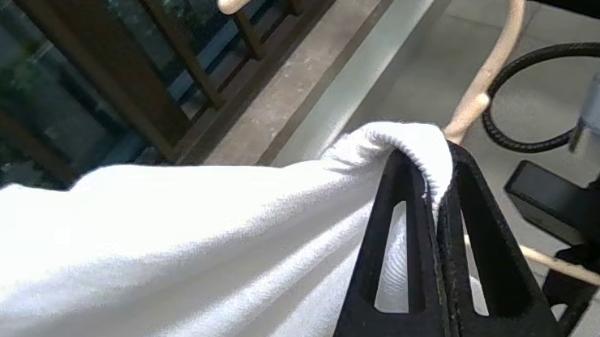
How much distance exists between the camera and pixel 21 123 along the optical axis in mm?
783

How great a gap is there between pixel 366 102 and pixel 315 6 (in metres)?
0.276

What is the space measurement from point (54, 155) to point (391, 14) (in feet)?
2.628

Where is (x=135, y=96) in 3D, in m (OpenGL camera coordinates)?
(-0.252, 0.112, -0.877)

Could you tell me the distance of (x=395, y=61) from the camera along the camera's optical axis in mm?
1331

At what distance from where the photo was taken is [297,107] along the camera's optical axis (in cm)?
103.7

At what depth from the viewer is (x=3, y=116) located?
73.5cm

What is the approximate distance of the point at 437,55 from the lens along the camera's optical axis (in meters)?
1.366

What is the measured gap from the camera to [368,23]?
1.126 meters

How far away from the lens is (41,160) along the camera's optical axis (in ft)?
2.631

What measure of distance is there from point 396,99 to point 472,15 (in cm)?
34.0

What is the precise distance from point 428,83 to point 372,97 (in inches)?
6.16

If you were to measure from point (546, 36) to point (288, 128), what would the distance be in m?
0.751

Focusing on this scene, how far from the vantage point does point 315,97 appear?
3.496ft

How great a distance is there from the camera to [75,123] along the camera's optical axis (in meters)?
0.863

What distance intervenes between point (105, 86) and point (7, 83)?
0.117 m

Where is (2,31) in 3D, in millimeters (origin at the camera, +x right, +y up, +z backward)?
(-367, 171, -727)

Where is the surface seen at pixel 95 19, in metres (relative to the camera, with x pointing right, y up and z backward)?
(-0.282, 0.210, -0.797)
